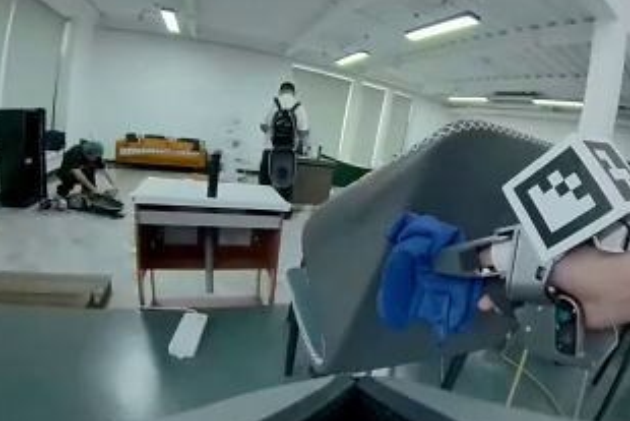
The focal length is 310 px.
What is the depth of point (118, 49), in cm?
397.0
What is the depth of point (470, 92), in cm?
522.7
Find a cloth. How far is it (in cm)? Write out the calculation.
Pixel: (419, 281)
Opposite edges: (385, 266), (485, 285)
Span in the image = √((485 - 385)² + (285 - 266)²) = 102 px
Real span ≈ 10.8 cm
Distance = focal length · real span / span in the image = 310 · 10.8 / 102 = 32.8 cm
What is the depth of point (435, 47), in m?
4.420
